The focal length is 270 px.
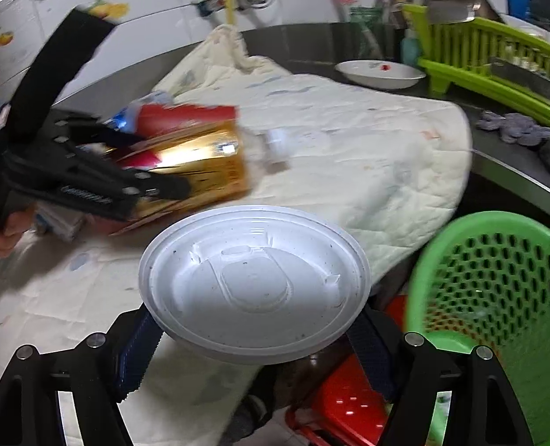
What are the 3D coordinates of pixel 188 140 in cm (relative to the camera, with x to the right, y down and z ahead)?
(-6.5, -6.3, 19.2)

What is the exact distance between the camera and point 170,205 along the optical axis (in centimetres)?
19.7

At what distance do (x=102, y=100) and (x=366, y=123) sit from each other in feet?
1.637

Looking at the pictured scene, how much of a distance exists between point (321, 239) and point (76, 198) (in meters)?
0.127

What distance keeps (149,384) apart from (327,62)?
2.548 ft

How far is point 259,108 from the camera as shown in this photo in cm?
38.4

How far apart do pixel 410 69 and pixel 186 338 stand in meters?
0.629

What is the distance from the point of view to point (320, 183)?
0.233 m

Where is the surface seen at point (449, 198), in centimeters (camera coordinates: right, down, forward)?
(22.0, -3.0, 28.9)

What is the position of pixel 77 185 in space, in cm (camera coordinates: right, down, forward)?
(-10.1, -1.9, 11.0)

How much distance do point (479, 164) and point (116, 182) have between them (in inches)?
15.15

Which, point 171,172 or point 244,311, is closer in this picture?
point 244,311

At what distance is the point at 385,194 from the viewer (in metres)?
0.252

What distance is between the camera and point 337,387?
347mm

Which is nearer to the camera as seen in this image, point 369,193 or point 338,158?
point 369,193

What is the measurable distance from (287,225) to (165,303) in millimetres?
67

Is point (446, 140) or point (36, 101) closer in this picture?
point (36, 101)

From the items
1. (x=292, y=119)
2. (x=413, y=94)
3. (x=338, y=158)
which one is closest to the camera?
(x=338, y=158)

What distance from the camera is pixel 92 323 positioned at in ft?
0.498

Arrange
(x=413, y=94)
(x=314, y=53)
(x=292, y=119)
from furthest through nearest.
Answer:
1. (x=314, y=53)
2. (x=413, y=94)
3. (x=292, y=119)

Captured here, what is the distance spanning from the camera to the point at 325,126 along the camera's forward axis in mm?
313

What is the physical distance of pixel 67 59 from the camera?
0.280ft

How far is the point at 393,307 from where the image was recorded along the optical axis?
0.426 meters
